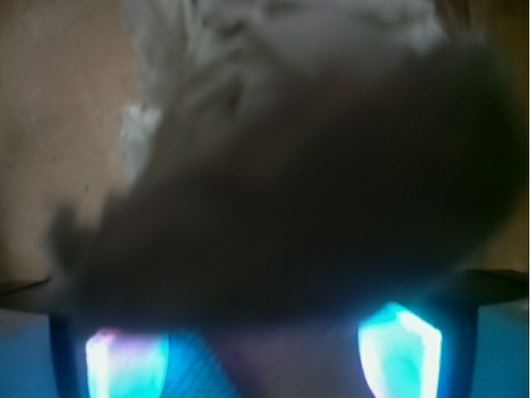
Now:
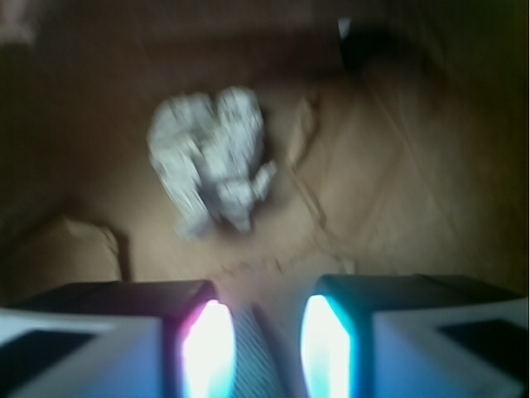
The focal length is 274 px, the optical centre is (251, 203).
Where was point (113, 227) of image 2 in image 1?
out of view
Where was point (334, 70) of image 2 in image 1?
out of view
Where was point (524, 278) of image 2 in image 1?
out of view
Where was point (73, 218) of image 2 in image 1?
out of view
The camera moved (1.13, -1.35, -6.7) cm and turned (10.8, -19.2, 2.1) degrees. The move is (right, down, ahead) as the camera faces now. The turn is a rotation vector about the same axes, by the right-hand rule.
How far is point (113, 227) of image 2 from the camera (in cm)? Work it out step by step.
Match in image 1: out of view, so can't triangulate
Depth ≈ 14.4 cm
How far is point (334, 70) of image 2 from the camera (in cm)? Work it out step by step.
Match in image 1: out of view, so can't triangulate
Depth ≈ 12.7 cm
